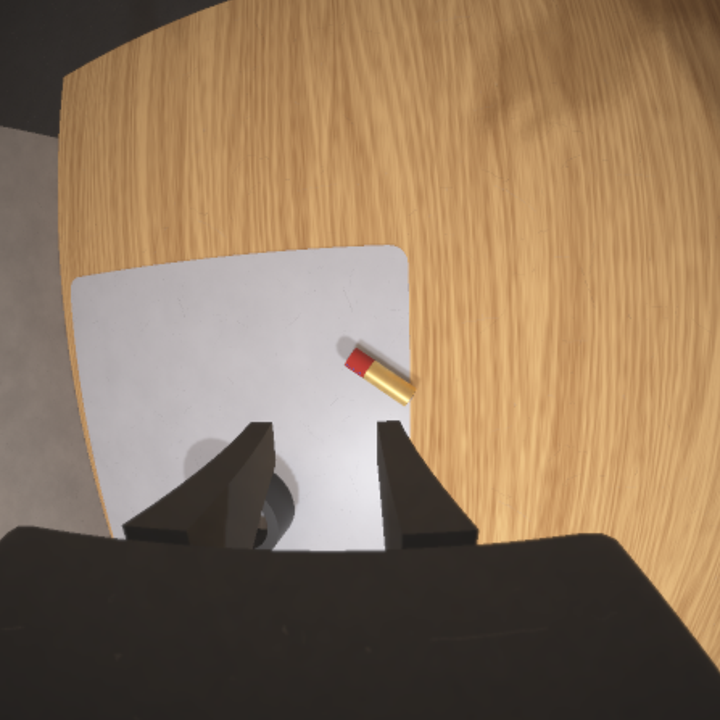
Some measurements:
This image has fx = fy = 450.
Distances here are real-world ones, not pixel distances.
Measured point to point, the point at (530, 434) and the point at (461, 495) are 96 mm apart.
Looking through the camera, the point at (638, 316) is about 369 mm away.
The straight-line distance between the point at (189, 456) and the battery at (380, 377) is 267 mm.
The estimated distance from the point at (554, 372) to the point at (210, 308) is 361 mm.
